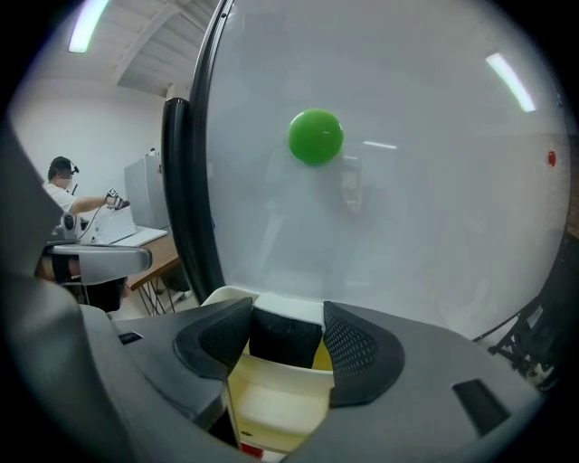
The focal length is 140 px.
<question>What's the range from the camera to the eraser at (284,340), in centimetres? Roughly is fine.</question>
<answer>8 centimetres.</answer>
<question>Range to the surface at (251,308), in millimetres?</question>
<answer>96 millimetres.</answer>
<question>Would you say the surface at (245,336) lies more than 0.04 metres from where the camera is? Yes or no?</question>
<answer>Yes.</answer>
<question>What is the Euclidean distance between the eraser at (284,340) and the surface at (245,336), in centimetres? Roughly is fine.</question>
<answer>3 centimetres.</answer>
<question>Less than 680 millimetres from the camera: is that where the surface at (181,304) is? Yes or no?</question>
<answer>No.</answer>
